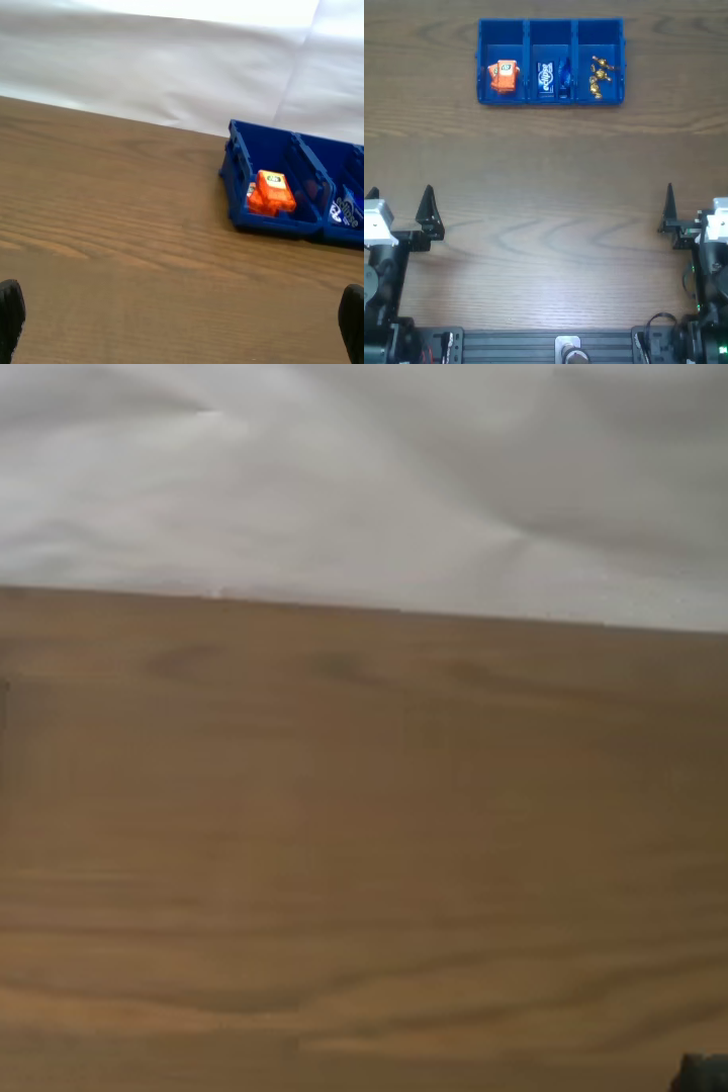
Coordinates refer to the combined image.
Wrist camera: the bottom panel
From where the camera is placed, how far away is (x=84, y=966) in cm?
32.9

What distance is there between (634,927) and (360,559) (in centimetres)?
29.0

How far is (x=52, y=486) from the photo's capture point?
56.7cm

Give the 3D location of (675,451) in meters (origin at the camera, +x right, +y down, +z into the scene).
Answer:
(0.166, -0.151, 0.604)

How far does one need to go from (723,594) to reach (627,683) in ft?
0.380

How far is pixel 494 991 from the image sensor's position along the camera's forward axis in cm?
35.7

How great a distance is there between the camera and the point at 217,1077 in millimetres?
301

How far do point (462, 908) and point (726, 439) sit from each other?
348 millimetres

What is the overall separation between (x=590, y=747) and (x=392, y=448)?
0.645 feet

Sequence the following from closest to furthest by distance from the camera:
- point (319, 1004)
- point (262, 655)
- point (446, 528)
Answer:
point (319, 1004) < point (262, 655) < point (446, 528)

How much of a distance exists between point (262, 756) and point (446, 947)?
13.1 cm

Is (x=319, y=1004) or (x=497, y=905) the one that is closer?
(x=319, y=1004)

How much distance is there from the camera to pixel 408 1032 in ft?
1.088

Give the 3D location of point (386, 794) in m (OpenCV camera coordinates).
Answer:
(0.008, 0.028, 0.449)

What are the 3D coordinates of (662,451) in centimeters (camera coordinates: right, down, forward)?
(16.0, -15.1, 60.4)

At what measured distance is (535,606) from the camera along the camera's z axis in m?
0.642

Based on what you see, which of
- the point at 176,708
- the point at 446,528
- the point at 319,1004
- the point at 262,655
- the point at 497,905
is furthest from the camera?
the point at 446,528

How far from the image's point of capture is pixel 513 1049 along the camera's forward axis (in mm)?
335

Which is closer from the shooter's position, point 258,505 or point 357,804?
point 357,804

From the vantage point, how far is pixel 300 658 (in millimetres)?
549

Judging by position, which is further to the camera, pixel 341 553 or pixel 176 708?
pixel 341 553

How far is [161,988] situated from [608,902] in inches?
6.98

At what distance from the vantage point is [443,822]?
0.439m
